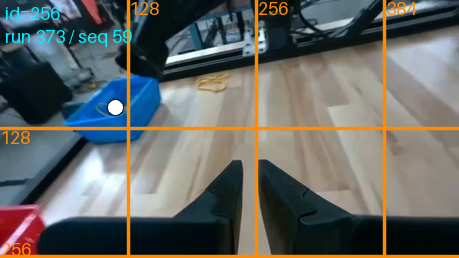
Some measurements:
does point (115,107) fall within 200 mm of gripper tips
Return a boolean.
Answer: false
